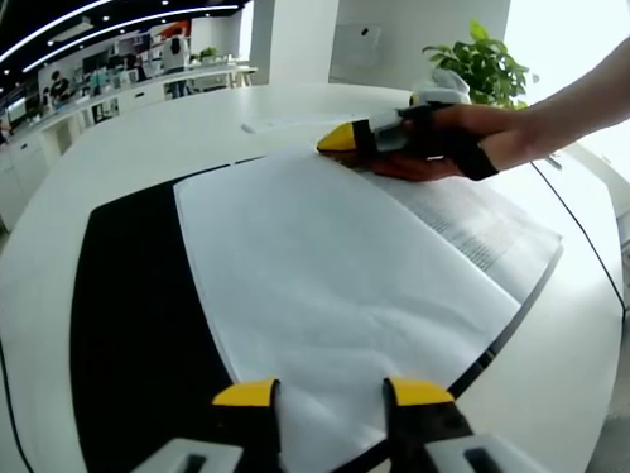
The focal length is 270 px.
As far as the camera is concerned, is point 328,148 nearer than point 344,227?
No

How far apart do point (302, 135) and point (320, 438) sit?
399mm

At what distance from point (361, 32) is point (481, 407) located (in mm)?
3609

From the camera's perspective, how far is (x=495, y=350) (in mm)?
134

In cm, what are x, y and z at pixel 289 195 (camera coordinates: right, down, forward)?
(-2.4, -3.9, 24.9)

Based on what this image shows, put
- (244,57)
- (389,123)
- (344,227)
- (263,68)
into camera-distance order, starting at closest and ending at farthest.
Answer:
(344,227) < (389,123) < (263,68) < (244,57)

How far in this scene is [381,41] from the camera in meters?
2.44

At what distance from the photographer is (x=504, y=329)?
0.478 feet

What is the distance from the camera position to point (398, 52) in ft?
7.77

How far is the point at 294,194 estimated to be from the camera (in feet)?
0.82

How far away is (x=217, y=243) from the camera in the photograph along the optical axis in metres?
0.20

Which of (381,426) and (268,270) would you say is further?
(268,270)

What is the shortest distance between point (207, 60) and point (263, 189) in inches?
194.11

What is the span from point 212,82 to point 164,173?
13.020 ft

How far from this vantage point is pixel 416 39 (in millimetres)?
2131

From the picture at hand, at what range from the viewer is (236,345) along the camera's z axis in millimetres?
133

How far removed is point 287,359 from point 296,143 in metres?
0.32

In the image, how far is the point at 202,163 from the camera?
31.3cm

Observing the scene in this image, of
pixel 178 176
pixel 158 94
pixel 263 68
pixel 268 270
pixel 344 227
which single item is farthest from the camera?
pixel 263 68

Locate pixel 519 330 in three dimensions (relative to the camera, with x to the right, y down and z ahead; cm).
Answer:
(15.2, 6.7, 14.6)

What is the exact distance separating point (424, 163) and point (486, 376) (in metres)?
0.21

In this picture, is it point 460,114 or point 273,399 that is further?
point 460,114

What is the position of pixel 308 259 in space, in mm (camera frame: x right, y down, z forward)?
(-4, 16, 186)
